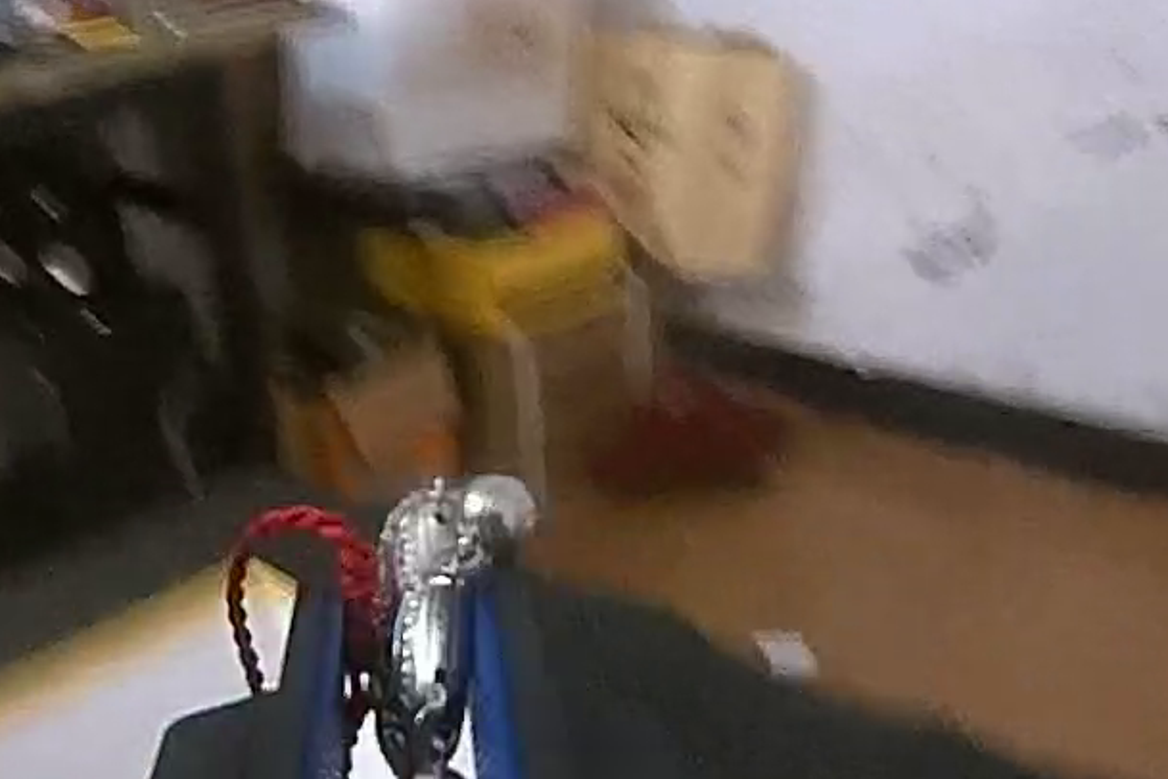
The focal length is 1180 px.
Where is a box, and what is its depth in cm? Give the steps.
Location: (695, 116)
Edges: (686, 276), (699, 29)
Apparent span = sqrt((699 - 686)^2 + (276 - 29)^2) = 247 px
Physical span: about 36.1 cm
Distance from the camera = focal length * physical span / apparent span = 1180 * 36.1 / 247 = 172.5 cm
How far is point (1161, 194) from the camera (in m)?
1.312
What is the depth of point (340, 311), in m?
1.716
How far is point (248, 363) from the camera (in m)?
1.267
